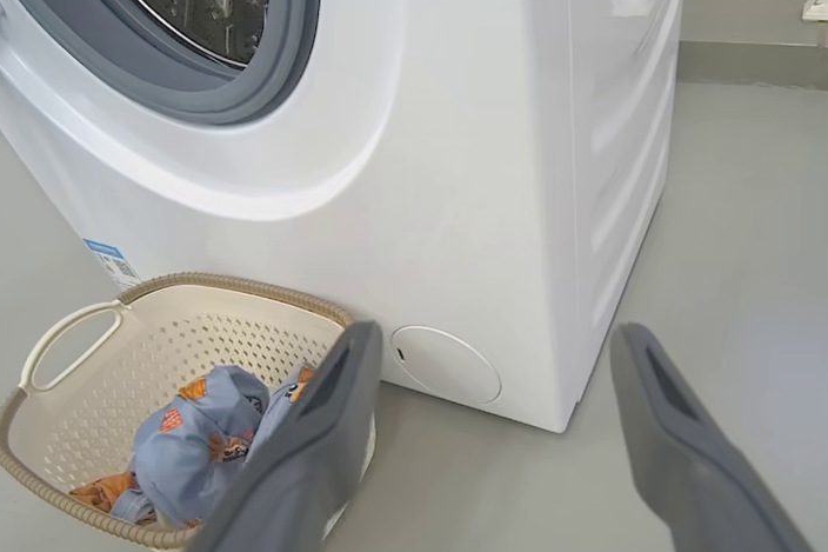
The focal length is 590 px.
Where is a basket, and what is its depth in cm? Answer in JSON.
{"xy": [198, 320], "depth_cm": 58.4}
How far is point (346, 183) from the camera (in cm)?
39.9
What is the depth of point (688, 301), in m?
0.628
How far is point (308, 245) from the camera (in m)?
0.466
